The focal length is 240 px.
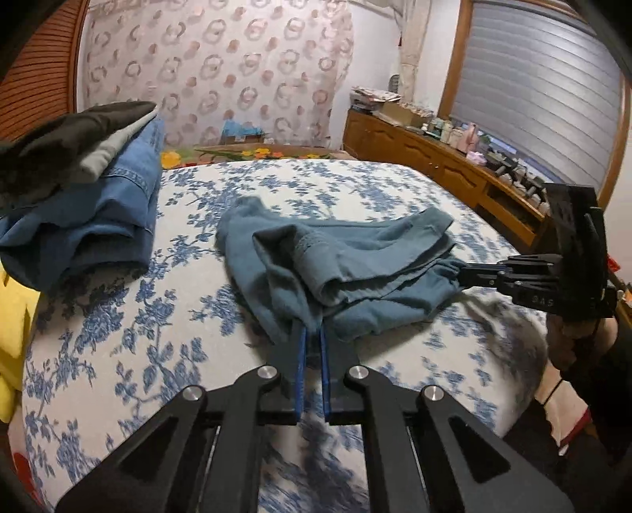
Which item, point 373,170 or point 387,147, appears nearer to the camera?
point 373,170

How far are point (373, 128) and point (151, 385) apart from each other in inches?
84.69

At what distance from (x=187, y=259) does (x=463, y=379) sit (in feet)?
0.84

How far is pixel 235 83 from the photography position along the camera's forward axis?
146.8 centimetres

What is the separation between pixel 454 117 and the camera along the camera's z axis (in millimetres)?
1496

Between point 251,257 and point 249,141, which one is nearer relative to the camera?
point 251,257

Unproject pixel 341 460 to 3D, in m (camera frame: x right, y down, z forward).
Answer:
(0.015, 0.113, 0.103)

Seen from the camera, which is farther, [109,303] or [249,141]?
[249,141]

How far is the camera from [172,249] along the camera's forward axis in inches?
8.02

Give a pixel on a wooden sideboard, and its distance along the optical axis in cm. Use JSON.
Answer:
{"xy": [454, 170], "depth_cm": 122.2}

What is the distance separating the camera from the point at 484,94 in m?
1.16

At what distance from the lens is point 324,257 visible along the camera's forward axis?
0.13m

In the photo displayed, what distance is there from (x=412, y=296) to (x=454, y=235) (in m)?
0.21

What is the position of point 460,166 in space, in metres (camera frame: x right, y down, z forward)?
(0.870, -0.571, 1.174)

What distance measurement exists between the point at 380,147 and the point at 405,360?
1.96 meters

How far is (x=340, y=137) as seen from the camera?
85.58 inches

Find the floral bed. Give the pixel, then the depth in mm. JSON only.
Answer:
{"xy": [158, 336], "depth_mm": 139}

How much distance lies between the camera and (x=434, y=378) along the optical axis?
151 mm

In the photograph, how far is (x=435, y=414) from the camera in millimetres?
54
